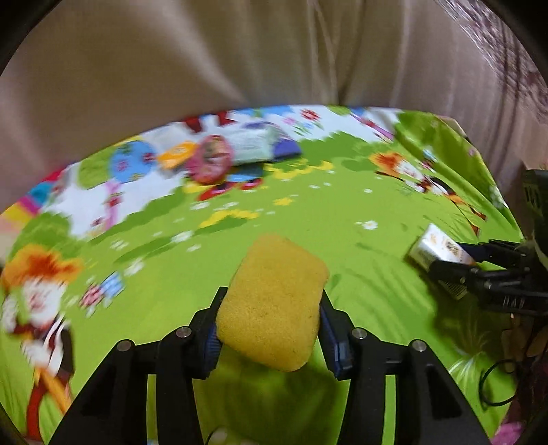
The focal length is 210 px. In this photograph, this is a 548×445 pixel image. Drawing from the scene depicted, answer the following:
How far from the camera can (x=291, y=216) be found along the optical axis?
9.24 inches

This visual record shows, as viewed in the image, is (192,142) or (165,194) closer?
(165,194)

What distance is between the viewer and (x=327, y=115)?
17.64 inches

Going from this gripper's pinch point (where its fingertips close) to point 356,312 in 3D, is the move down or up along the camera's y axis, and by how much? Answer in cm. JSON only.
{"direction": "down", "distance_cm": 2.6}

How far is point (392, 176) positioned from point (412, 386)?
337 millimetres

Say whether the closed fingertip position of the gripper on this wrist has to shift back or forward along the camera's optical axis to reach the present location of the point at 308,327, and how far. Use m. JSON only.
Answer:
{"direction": "back", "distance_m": 0.043}

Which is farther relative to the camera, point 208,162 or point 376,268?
point 208,162

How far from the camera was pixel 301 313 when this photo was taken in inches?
3.58

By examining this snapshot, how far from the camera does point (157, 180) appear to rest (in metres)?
0.31

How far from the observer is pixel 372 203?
248 mm

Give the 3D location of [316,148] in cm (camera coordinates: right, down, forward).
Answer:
(9.0, -16.9, 37.5)

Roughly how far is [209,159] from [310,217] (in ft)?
0.55

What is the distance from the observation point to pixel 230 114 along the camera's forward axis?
0.38 meters

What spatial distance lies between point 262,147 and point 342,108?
1.165 feet

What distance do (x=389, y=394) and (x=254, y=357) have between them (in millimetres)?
111

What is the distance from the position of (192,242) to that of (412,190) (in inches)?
12.81

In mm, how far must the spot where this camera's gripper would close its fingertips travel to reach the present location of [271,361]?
55

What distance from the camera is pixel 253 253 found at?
0.347 feet

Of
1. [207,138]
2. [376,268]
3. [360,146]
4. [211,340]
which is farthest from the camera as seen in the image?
[360,146]

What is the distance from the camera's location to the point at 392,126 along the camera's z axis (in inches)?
15.92

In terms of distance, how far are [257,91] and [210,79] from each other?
108 millimetres

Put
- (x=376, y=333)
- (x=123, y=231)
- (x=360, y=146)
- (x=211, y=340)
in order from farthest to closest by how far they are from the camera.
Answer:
1. (x=360, y=146)
2. (x=123, y=231)
3. (x=376, y=333)
4. (x=211, y=340)

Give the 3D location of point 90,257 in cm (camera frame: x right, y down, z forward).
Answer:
(-23.2, 2.7, 19.8)

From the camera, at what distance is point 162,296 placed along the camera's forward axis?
0.17 m

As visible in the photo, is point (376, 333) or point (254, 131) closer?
point (376, 333)

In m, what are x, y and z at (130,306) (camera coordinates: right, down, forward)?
(-0.128, 0.065, 0.155)

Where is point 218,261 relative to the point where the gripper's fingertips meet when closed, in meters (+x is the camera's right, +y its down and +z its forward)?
(-0.048, -0.012, 0.062)
